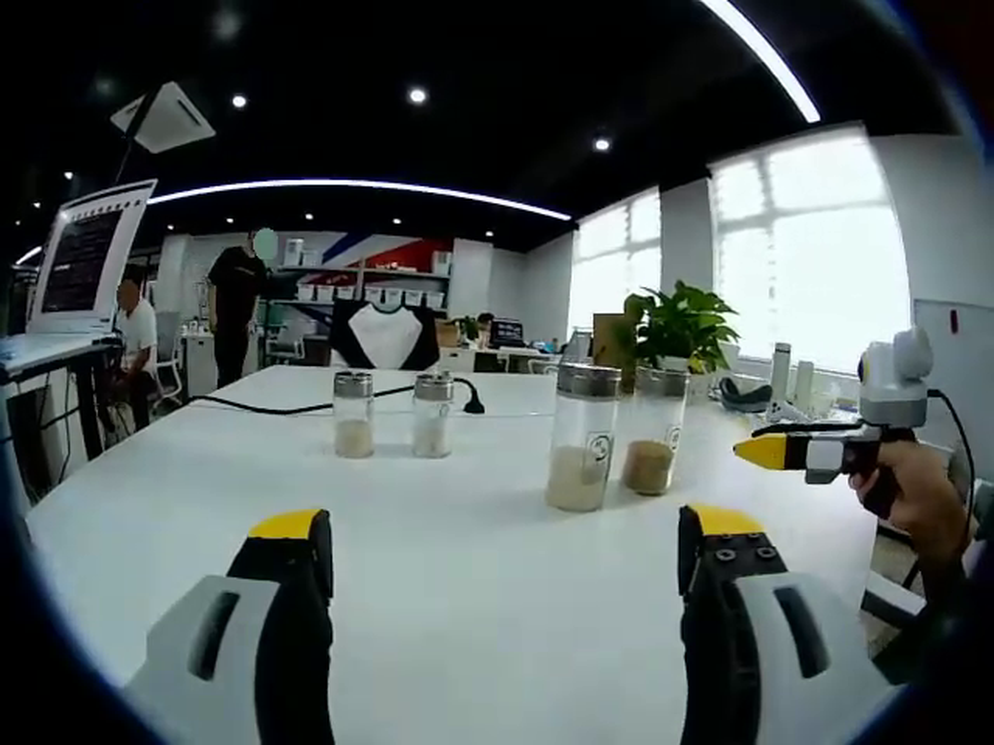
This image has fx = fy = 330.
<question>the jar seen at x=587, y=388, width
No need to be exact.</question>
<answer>48 mm.</answer>
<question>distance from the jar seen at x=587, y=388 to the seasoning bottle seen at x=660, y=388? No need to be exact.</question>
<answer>83 mm.</answer>
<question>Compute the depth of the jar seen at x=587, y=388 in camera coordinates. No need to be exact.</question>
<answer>242 mm.</answer>
